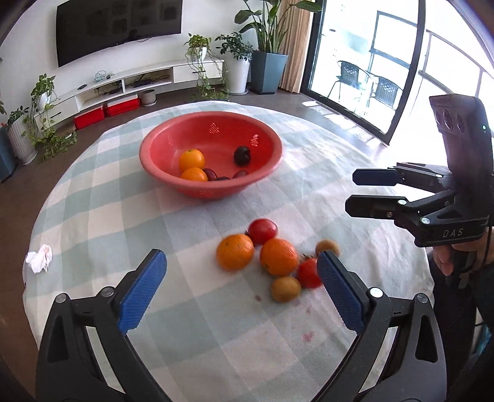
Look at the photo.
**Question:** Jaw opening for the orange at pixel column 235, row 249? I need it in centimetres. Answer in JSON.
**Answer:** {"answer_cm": 3.7}

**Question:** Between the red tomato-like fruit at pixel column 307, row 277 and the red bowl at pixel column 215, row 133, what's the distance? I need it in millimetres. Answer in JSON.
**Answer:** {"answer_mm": 273}

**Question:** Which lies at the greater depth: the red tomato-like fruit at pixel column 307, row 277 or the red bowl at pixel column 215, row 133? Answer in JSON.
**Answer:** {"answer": "red bowl"}

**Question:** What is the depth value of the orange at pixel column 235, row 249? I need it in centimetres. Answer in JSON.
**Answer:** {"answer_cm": 17.0}

